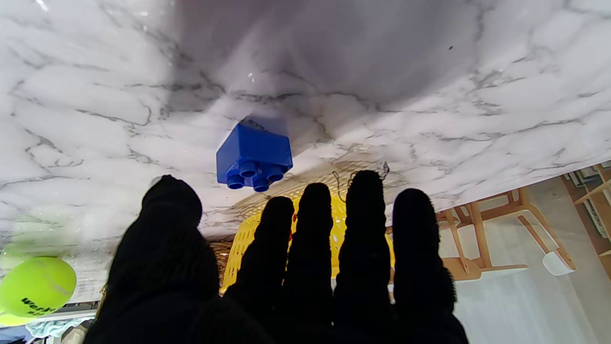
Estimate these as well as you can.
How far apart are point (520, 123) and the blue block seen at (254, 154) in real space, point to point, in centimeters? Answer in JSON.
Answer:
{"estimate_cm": 18.4}
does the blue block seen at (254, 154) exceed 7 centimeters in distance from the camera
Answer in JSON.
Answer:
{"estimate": true}
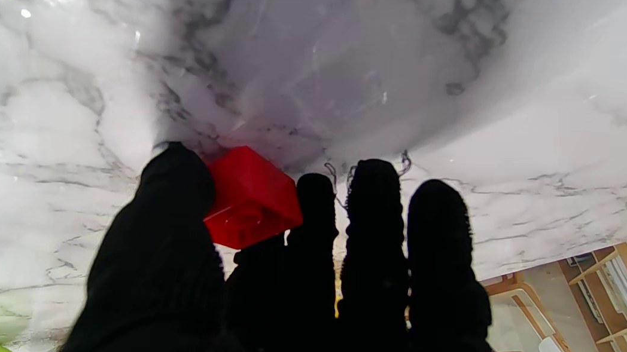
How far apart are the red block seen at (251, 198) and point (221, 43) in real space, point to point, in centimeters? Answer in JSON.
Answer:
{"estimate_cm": 4.3}
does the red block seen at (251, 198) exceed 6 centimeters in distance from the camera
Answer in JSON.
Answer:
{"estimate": true}
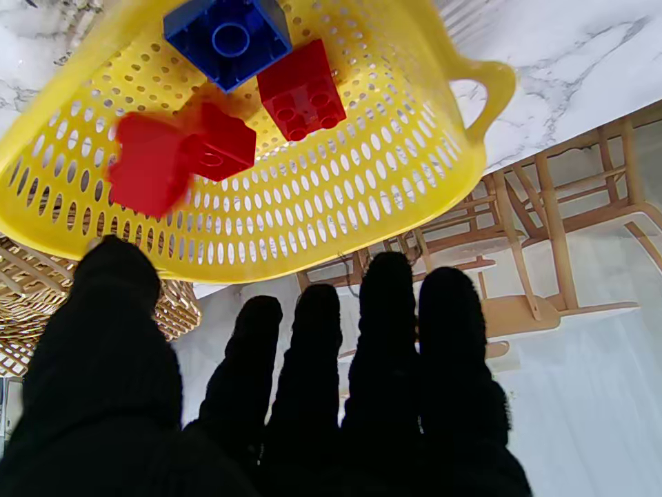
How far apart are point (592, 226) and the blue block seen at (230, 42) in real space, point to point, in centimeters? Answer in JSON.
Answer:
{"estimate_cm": 60.3}
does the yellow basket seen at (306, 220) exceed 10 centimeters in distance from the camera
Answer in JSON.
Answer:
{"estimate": true}
